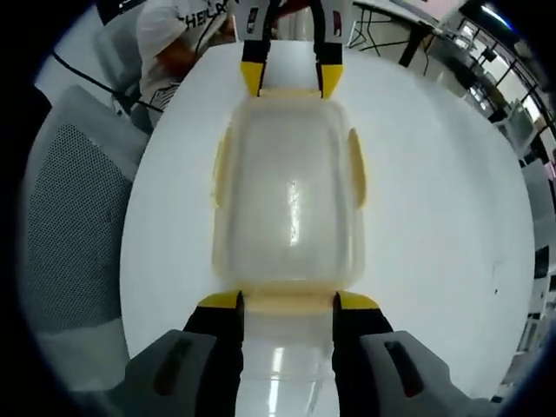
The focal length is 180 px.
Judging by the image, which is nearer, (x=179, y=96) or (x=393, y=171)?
(x=393, y=171)

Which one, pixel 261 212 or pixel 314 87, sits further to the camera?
pixel 314 87

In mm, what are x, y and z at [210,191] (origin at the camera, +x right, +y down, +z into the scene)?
(-73, -20, 171)

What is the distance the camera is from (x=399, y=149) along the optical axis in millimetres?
190

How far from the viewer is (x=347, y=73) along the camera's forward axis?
230 mm

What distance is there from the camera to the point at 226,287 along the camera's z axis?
14.8cm

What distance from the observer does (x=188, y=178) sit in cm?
17.5

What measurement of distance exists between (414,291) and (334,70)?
0.759ft

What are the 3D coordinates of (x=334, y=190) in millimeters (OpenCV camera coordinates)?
(44, -19, 161)

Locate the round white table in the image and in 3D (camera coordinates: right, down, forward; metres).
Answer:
[434, 216], at (0.180, 0.006, 0.168)

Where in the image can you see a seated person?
(182,35)

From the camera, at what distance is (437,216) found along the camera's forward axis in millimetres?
168

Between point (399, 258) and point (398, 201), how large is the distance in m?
0.06

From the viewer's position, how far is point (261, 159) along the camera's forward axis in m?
0.17

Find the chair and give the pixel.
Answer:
(69,216)

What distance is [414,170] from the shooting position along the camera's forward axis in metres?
0.18

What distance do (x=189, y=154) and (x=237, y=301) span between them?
0.556ft

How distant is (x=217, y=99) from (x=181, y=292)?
0.24m

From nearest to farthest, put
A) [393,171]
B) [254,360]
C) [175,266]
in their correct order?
[254,360]
[175,266]
[393,171]

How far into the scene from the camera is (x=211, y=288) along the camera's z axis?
0.15 m
